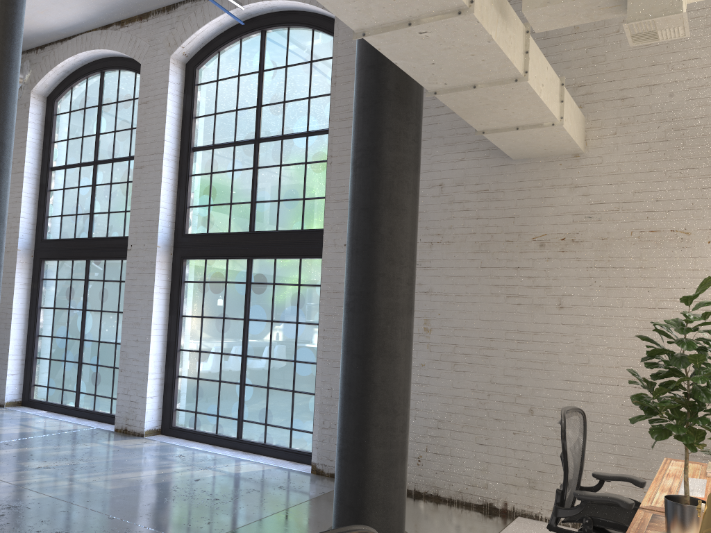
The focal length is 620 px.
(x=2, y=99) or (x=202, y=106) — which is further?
(x=202, y=106)

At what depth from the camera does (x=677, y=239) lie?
15.2ft

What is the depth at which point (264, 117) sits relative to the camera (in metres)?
7.28

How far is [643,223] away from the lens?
15.6 feet

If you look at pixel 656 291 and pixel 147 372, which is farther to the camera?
pixel 147 372

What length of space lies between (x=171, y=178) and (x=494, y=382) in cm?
482

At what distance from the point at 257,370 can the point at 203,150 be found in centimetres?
287

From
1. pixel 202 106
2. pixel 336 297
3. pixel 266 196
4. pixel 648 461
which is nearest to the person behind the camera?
pixel 648 461

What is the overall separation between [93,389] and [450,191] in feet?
19.1

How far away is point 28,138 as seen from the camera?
30.5 feet

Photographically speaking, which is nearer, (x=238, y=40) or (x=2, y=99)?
(x=2, y=99)

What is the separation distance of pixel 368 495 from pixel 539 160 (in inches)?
120

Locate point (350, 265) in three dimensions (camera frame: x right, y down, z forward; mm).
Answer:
(-38, -77, 4472)

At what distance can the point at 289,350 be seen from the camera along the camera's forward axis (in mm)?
6822

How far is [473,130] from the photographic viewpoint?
18.2 feet

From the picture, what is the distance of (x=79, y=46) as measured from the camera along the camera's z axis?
876 centimetres

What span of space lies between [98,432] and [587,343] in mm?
5879

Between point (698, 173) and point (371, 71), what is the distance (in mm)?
2551

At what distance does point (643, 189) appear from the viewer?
188 inches

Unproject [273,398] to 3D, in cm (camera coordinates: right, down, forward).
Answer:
(-91, 137, 688)

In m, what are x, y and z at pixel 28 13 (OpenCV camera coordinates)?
(-4.39, -3.52, 8.26)

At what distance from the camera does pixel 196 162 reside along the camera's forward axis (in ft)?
25.7

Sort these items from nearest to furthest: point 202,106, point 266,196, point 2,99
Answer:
1. point 2,99
2. point 266,196
3. point 202,106
